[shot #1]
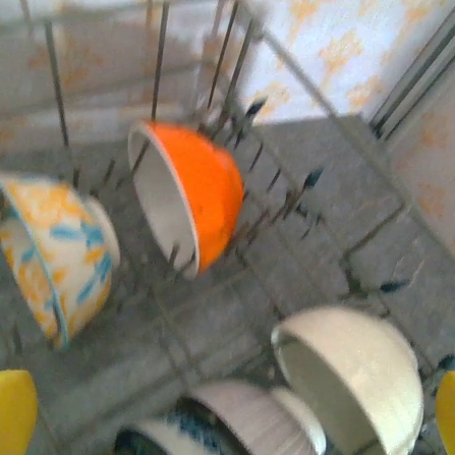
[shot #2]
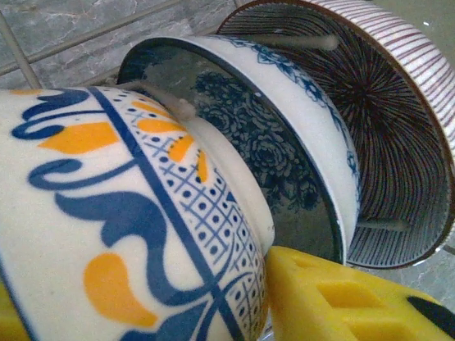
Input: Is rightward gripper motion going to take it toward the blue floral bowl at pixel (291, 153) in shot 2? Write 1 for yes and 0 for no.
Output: 1
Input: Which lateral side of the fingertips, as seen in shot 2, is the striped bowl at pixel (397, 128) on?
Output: Right
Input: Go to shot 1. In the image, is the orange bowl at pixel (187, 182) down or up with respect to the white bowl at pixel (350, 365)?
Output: Up
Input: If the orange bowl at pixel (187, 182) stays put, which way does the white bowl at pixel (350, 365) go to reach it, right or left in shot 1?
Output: Left
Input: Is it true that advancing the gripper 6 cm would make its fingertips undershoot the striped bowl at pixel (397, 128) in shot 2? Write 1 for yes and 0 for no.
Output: 0
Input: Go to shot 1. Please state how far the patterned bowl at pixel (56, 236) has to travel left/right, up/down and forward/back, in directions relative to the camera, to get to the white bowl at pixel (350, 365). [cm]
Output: Right by 16.1 cm, then down by 7.2 cm, then forward by 0.7 cm
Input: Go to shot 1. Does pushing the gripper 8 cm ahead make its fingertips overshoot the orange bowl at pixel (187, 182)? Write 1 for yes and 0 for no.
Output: 0
